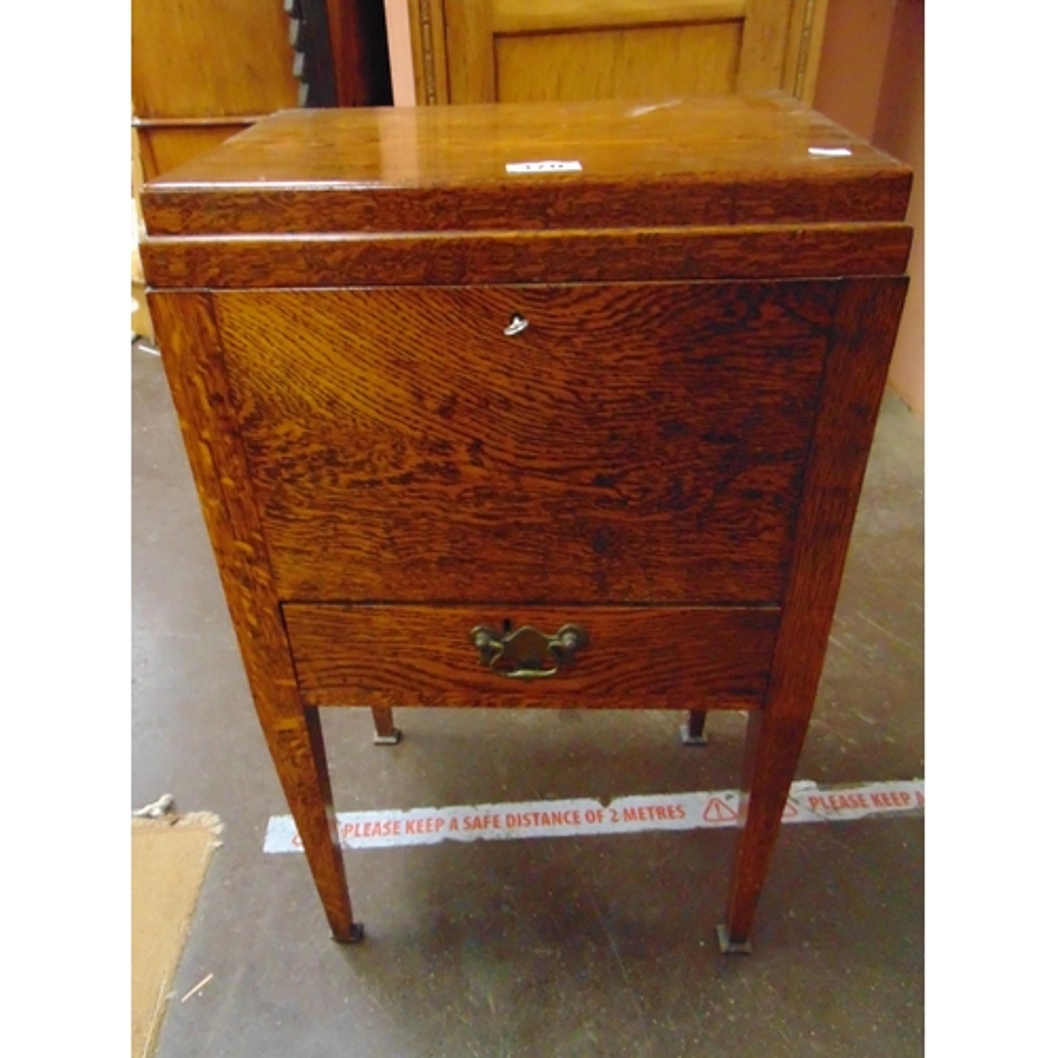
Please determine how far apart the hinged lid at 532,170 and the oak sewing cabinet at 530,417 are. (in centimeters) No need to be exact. 15 centimeters
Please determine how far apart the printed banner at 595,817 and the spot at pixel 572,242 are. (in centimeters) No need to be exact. 67 centimeters
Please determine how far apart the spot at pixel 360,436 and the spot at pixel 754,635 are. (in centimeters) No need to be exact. 30 centimeters
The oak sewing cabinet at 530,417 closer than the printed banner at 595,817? yes
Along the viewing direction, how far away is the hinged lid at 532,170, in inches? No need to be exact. 27 inches
